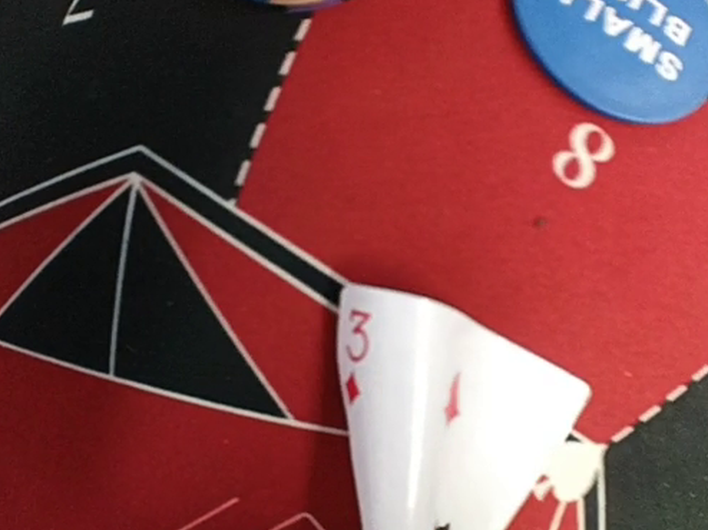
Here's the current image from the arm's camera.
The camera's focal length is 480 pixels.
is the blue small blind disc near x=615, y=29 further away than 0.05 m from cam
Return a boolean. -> true
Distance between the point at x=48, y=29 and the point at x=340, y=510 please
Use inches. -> It comes to 5.1 in.
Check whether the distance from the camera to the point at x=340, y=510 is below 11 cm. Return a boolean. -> true
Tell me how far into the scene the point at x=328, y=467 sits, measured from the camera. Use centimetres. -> 9.1 cm or so.
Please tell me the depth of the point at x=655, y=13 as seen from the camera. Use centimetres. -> I'd say 7.8 cm.
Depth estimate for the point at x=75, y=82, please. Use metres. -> Close to 0.092 m.
